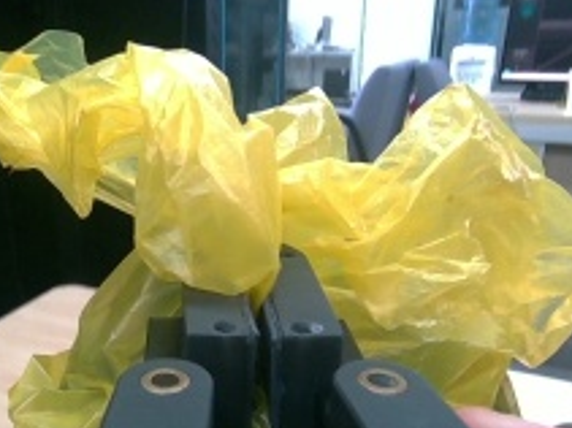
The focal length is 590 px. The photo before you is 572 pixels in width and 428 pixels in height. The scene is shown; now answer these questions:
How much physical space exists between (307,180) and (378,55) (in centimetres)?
457.2

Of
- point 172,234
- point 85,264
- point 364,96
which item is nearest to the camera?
point 172,234

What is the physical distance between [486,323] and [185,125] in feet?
0.257

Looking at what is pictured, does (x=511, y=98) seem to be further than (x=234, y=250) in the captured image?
Yes

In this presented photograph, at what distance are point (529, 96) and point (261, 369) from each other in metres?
1.850

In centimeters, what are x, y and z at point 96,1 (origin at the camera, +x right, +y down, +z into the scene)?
(-43.6, -48.9, 133.0)

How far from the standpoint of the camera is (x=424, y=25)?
4.382 meters

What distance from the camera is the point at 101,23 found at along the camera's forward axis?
4.424ft

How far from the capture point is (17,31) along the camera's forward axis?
1.331 m

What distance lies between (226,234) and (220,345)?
0.065 feet

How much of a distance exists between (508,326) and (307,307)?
2.46 inches

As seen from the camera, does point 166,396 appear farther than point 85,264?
No

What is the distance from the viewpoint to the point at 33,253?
1.429 m

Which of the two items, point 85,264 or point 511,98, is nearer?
point 85,264

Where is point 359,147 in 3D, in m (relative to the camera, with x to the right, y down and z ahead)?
(0.382, -0.357, 3.348)

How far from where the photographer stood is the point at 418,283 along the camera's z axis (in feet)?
0.408

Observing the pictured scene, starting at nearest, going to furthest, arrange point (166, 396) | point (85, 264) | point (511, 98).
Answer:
point (166, 396) → point (85, 264) → point (511, 98)

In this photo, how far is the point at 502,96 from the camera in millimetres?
1835

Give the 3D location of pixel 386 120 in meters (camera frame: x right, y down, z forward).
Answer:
(0.536, -0.512, 3.434)

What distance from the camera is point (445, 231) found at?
13.8 centimetres

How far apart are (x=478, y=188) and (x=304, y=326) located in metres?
0.070

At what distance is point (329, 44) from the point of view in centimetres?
462.8

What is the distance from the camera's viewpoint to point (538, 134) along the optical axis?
4.900 feet
